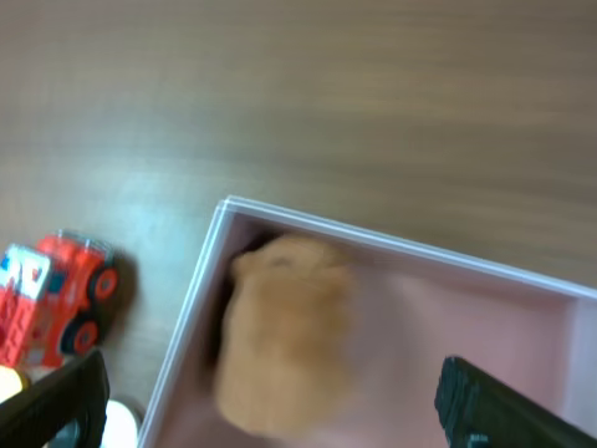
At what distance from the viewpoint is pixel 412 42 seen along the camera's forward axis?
0.314 meters

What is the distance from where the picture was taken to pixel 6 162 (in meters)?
0.357

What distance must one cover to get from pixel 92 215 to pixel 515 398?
13.09 inches

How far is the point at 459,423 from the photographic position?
87 mm

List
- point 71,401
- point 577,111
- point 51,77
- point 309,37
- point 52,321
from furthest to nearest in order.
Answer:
point 51,77 → point 309,37 → point 577,111 → point 52,321 → point 71,401

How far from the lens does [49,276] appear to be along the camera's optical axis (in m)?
0.247

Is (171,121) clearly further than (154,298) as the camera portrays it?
Yes

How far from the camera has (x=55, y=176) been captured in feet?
1.129

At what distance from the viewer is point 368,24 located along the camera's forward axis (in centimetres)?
32.4

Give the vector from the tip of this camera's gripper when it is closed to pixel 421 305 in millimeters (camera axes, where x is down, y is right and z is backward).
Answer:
(19, 84, -172)

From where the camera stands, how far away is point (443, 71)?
304 mm

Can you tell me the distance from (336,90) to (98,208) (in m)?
0.216

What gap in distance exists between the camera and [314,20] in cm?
33.4

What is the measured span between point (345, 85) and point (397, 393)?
8.84 inches

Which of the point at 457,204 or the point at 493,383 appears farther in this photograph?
the point at 457,204

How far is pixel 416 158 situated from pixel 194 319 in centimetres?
19.0

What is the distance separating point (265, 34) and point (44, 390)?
1.089 ft

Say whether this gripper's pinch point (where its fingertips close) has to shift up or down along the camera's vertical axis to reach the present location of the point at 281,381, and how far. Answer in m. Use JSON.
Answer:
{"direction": "down", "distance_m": 0.039}

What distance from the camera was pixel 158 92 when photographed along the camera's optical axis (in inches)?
13.59

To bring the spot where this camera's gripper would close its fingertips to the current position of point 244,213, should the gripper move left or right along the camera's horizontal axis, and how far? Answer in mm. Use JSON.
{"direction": "left", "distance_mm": 24}

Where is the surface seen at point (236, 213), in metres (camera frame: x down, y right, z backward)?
(-0.006, -0.032, -0.210)

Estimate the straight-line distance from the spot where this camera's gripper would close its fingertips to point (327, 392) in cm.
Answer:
10.6

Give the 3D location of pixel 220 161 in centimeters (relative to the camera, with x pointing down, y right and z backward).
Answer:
(-5.0, -6.2, -31.9)

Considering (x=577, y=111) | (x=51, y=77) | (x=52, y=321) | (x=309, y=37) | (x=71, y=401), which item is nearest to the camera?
(x=71, y=401)

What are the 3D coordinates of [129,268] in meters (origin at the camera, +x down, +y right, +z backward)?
(0.035, -0.132, -0.311)

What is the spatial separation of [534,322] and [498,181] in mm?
94

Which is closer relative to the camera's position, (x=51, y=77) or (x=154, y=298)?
(x=154, y=298)
